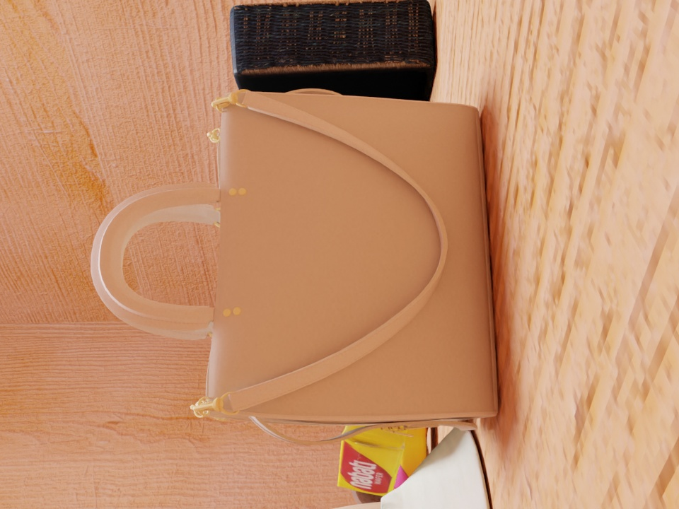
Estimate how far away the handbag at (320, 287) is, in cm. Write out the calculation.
Opposite edges: (90, 264), (489, 264)
Real span ≈ 21.4 cm
Span in the image = 489 − 90 = 399 px
Focal length ≈ 650 px
Depth = focal length × real span / span in the image = 650 × 21.4 / 399 = 34.9 cm
